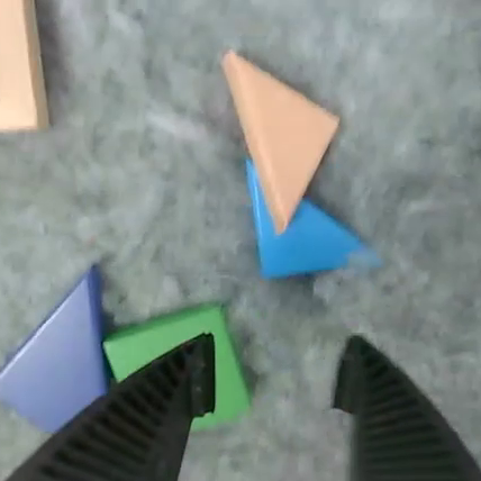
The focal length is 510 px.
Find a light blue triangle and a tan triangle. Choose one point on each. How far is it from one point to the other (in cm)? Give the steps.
Light blue triangle: at (316, 244), depth ≈ 14.2 cm
Tan triangle: at (288, 129), depth ≈ 13.4 cm
Offset across the image ≈ 3.1 cm
Depth offset = 14.2 - 13.4 = 0.8 cm
Straight-line distance = √(offset across the image² + depth offset²) = √(3.1² + 0.8²) = 3.2 cm
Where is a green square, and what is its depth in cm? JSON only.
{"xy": [134, 347], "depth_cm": 14.7}
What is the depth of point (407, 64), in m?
0.140
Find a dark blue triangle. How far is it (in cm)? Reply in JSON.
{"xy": [56, 375], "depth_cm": 15.0}
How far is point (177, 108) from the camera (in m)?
0.139
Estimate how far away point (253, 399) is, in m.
0.164
